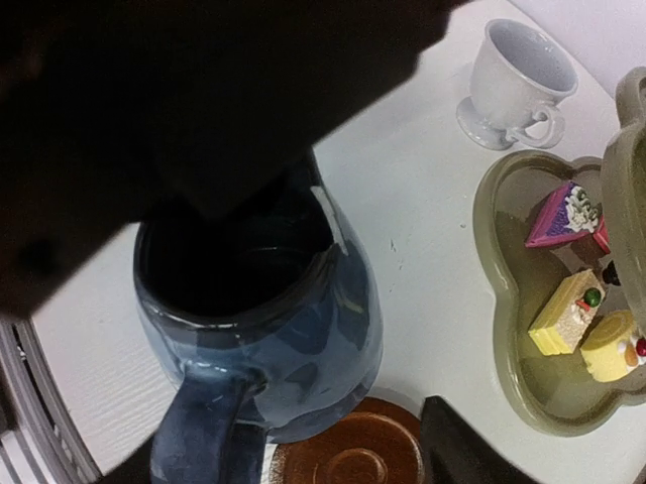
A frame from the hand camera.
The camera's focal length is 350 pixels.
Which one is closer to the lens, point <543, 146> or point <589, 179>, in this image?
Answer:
Point <543, 146>.
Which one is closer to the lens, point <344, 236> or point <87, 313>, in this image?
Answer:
Point <344, 236>.
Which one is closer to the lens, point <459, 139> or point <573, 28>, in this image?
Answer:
Point <459, 139>.
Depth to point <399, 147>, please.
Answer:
About 27.5 centimeters.
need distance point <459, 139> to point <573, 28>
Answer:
About 33.5 centimeters.
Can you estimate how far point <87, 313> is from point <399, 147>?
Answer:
About 28.0 centimeters.
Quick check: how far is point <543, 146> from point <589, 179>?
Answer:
About 12.4 centimeters.
